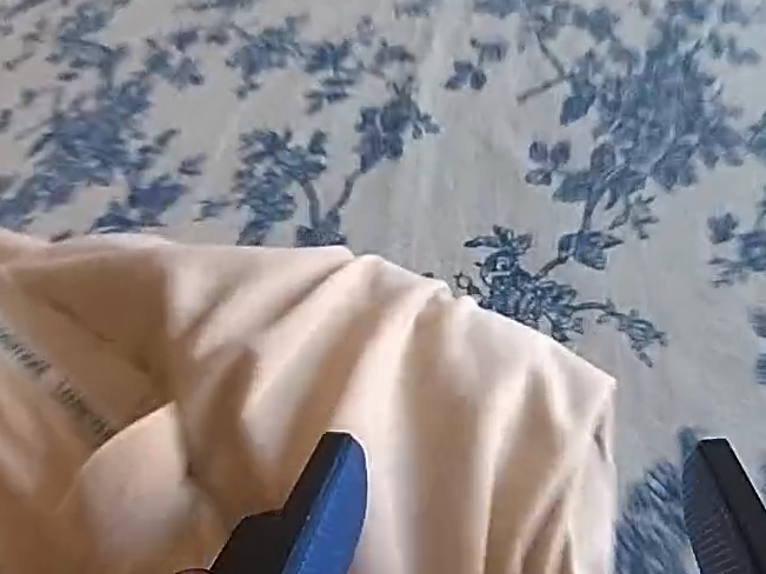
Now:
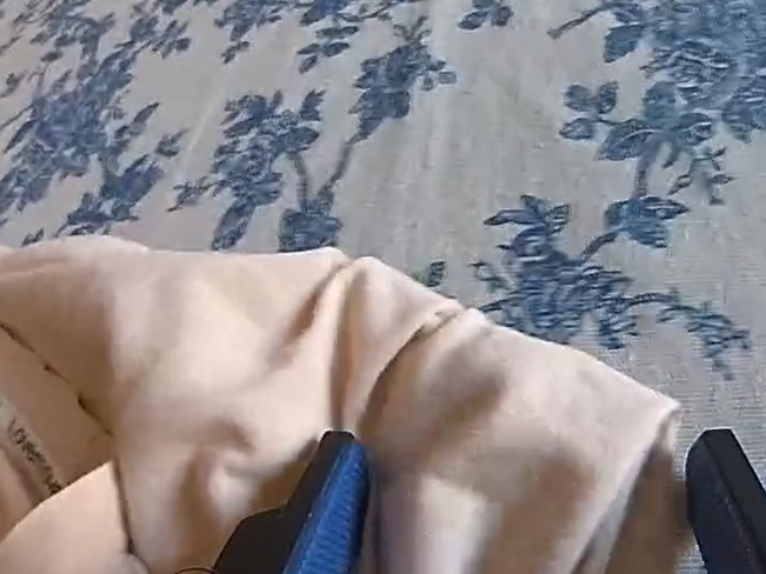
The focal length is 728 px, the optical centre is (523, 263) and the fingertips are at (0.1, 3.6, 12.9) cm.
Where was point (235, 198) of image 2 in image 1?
[254, 214]
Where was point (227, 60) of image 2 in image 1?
[240, 97]
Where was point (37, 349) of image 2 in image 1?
[89, 324]
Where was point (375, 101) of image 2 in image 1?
[373, 144]
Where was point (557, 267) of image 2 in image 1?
[520, 281]
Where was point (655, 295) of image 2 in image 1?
[595, 304]
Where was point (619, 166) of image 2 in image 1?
[570, 207]
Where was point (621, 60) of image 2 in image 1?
[575, 123]
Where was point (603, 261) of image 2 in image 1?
[555, 278]
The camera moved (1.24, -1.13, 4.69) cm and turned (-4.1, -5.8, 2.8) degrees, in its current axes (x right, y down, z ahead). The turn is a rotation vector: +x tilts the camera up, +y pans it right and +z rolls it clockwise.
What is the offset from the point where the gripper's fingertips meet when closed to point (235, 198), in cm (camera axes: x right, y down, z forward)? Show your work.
Same point in image 1: (254, 214)
Lens distortion: noticeable, but triangulation still works here
Corrected for the turn = (254, 214) rotated by (4.1, 5.8, -2.8) degrees = (330, 175)
Shift in x = 330 - 235 = 95 px
Pixels from centre = 330 - 523 = -193 px
Depth = (focal length * move right - pixels from centre * move ahead) / shift = (728 * 1.24 - (-193) * 4.69) / 95 = (902.72 - (-905.17)) / 95 = 1807.89 / 95 = 19.0 cm
Right of the camera ~ -8.0 cm
Down from the camera ~ -1.8 cm
From the fingertips = (right, down, depth) - fingertips = (-8.0, -1.8, 19.0) - (0.1, 3.6, 12.9) = (-8.1, -5.4, 6.1) cm
Between the fingers? no
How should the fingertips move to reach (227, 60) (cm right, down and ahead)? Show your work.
Same point in image 1: (240, 97)
Lens distortion: noticeable, but triangulation still works here
Corrected for the turn = (240, 97) rotated by (4.1, 5.8, -2.8) degrees = (309, 60)
Shift in x = 309 - 227 = 82 px
Pixels from centre = 309 - 523 = -214 px
Depth = (focal length * move right - pixels from centre * move ahead) / shift = (728 * 1.24 - (-214) * 4.69) / 82 = (902.72 - (-1003.66)) / 82 = 1906.38 / 82 = 23.2 cm
Right of the camera ~ -10.3 cm
Down from the camera ~ -7.1 cm
From the fingertips = (right, down, depth) - fingertips = (-10.3, -7.1, 23.2) - (0.1, 3.6, 12.9) = (-10.4, -10.7, 10.3) cm
Between the fingers? no
